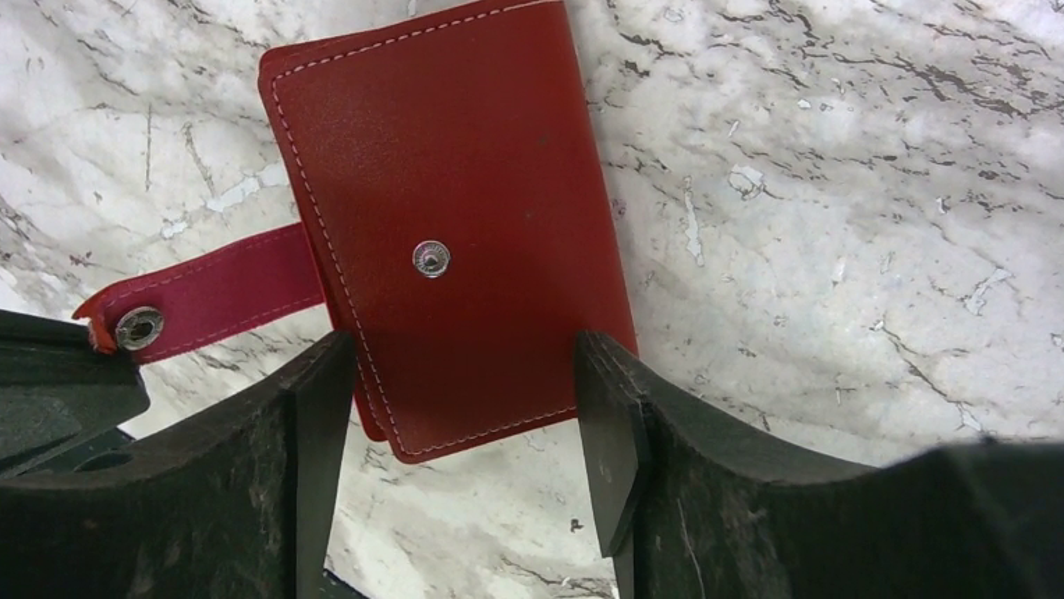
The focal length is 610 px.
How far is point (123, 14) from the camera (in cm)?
20.0
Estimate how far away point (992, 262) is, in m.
0.135
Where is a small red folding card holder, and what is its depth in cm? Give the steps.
Location: (429, 107)
Edge pixels: (90, 316), (605, 194)
Size in pixels = √((605 - 90)² + (316 - 194)²) = 529 px
Physical size ≈ 10.7 cm
Depth = focal length × physical size / size in pixels = 610 × 10.7 / 529 = 12.3 cm
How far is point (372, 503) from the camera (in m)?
0.230
